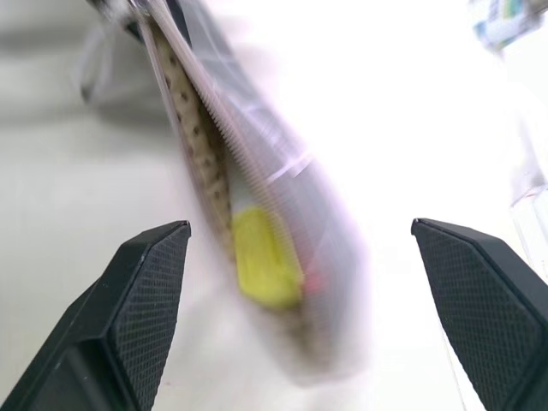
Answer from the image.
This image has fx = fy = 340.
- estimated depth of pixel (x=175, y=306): 9cm
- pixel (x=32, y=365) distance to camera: 5cm
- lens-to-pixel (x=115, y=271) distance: 7cm
